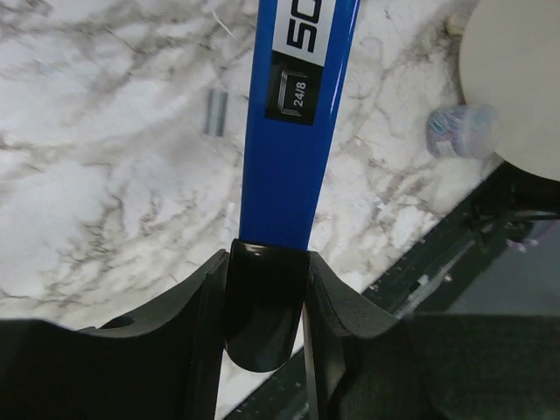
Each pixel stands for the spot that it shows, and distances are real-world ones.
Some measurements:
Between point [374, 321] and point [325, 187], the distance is 274 millimetres.
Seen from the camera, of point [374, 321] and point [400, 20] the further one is point [400, 20].
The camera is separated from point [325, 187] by 341 millimetres.
